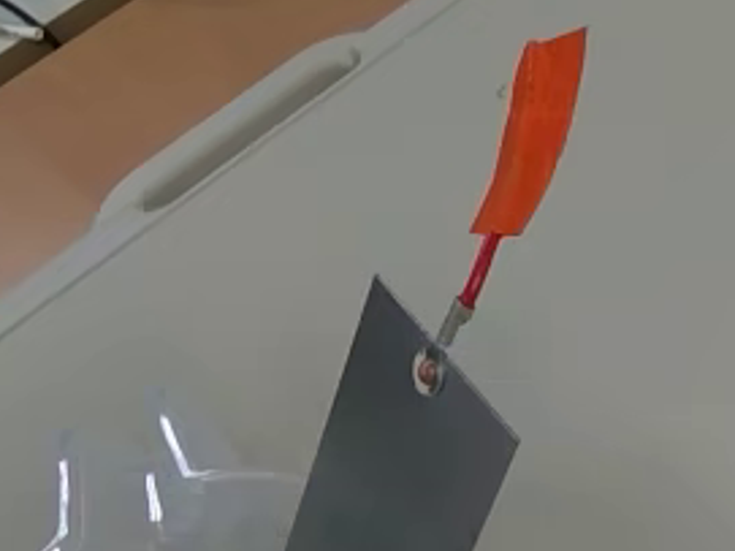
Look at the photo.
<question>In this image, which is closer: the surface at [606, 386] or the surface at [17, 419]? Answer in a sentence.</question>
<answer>The surface at [606, 386] sits closer.</answer>
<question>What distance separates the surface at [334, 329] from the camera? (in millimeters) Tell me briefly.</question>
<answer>Around 343 mm.</answer>
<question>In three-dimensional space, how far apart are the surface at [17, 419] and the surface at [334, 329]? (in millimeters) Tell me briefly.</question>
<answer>Around 105 mm.</answer>
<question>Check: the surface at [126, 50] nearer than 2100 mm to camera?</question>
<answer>yes</answer>
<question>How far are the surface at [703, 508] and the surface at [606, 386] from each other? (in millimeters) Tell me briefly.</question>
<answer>About 47 mm, straight-line.</answer>
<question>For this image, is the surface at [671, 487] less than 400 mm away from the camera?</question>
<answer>yes</answer>
